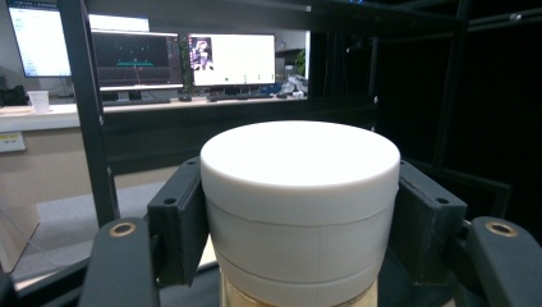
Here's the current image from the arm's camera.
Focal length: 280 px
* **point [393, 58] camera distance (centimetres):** 120.2
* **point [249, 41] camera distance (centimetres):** 196.9
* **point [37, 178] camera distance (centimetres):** 117.9
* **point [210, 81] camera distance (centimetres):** 195.4
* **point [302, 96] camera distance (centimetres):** 182.7
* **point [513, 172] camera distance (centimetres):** 88.9
